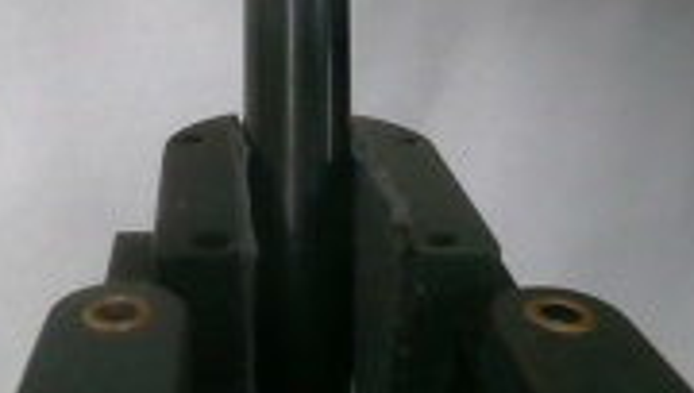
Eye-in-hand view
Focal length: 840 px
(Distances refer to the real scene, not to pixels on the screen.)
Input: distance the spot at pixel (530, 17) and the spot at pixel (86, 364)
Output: About 199 millimeters apart.
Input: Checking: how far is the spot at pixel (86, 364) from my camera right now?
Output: Depth: 59 millimeters.
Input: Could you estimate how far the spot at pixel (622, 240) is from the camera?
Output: The camera is 203 millimeters from the spot at pixel (622, 240).
